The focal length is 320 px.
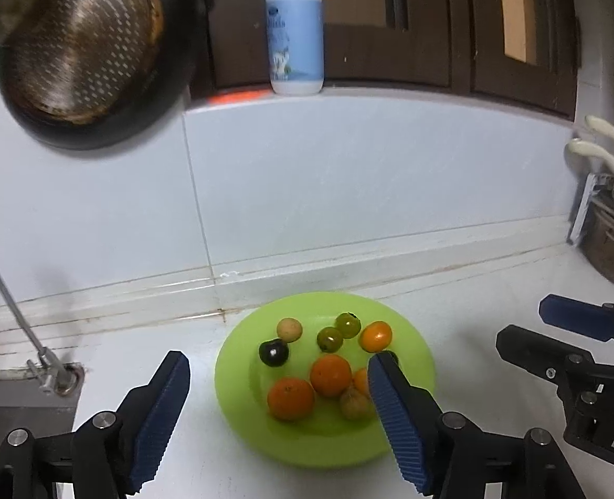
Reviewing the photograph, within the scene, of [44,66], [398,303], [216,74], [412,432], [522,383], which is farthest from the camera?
[398,303]

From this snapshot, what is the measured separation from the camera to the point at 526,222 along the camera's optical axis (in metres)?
0.488

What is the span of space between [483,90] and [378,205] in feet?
0.927

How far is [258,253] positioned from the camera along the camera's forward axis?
386mm

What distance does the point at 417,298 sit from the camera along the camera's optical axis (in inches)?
16.19

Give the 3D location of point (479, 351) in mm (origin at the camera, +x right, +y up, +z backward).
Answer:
(204, -114, -326)

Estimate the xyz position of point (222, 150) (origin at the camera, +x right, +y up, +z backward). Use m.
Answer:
(-0.085, 0.103, -0.313)

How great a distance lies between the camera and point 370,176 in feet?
1.224

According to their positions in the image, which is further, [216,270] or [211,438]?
[216,270]

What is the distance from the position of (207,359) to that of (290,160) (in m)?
0.236

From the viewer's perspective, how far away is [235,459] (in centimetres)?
22.9

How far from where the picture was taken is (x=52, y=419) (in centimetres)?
24.4

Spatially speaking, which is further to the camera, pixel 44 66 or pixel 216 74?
pixel 216 74

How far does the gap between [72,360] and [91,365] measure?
1.46 inches

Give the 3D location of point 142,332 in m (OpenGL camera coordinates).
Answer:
(-0.209, -0.104, -0.363)

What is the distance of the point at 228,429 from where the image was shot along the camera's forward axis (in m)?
0.255

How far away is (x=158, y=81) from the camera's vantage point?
0.760 ft

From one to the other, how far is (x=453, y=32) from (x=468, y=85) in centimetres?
8.8

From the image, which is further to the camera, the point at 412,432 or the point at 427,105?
the point at 427,105

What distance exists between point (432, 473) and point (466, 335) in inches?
13.23

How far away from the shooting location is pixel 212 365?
32.2 centimetres

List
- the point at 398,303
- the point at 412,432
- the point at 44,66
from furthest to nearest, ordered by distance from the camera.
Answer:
the point at 398,303
the point at 44,66
the point at 412,432

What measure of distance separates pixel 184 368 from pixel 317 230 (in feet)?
0.988
